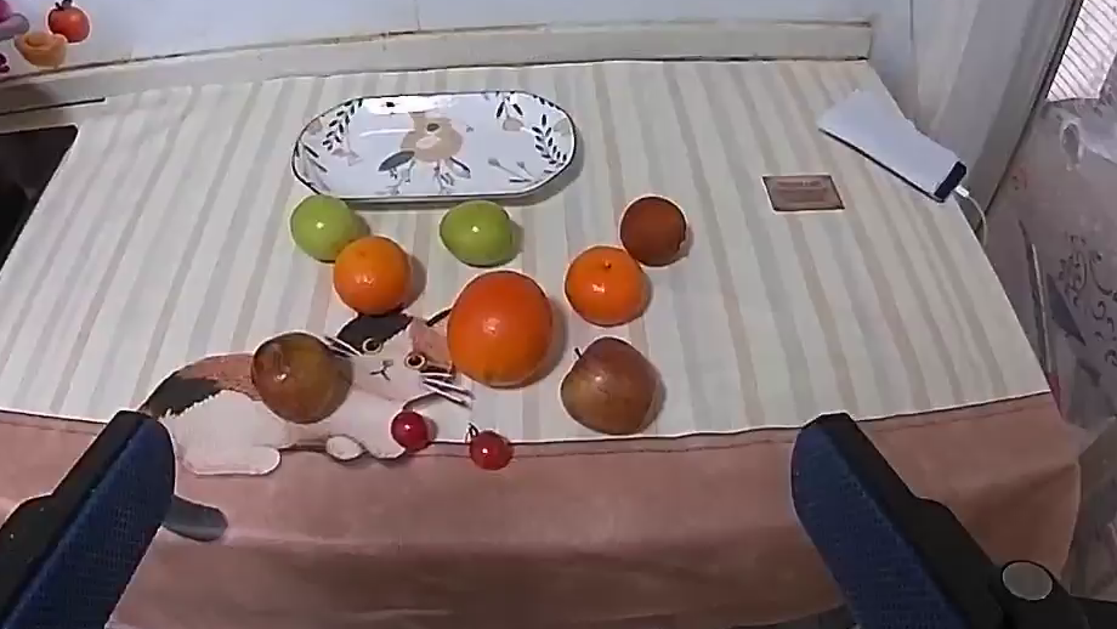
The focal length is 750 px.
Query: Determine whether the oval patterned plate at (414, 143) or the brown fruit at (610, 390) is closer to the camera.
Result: brown fruit
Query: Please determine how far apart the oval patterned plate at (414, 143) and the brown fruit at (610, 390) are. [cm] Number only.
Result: 36.3
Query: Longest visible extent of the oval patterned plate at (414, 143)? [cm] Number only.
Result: 28.4
